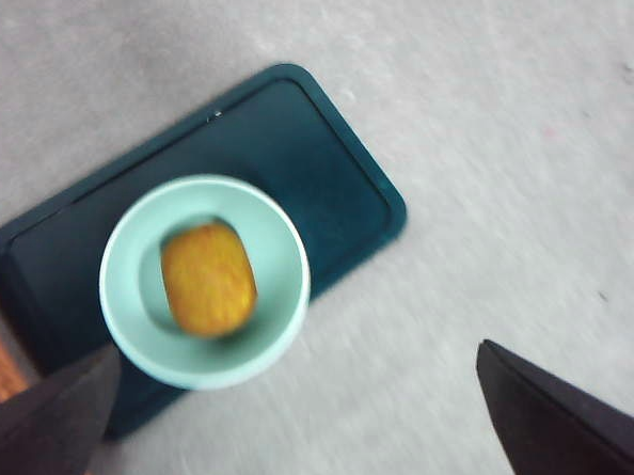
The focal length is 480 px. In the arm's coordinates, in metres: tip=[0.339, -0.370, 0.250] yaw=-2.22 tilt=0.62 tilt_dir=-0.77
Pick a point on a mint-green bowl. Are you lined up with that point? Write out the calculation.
Mint-green bowl: pixel (184, 361)
Spot straight below the gripper: (275, 364)
Error right in the picture: about -0.057 m
Error up in the picture: about 0.002 m
Picture right, in the arm's axes = (cos(yaw), sin(yaw)) = (cos(-2.22), sin(-2.22)) = (-0.605, -0.797)
Picture up, in the arm's axes = (-sin(yaw), cos(yaw)) = (0.797, -0.605)
Move = error right * picture right + error up * picture up = -0.057 * (-0.605, -0.797) + 0.002 * (0.797, -0.605) = (0.036, 0.044) m
Target = tip + move = (0.339, -0.370) + (0.036, 0.044) = (0.375, -0.326) m
Distance to move = sqrt(0.036^2 + 0.044^2) = 0.057 m
Lined up (within 0.02 m)? 0.057 >= 0.02, so no
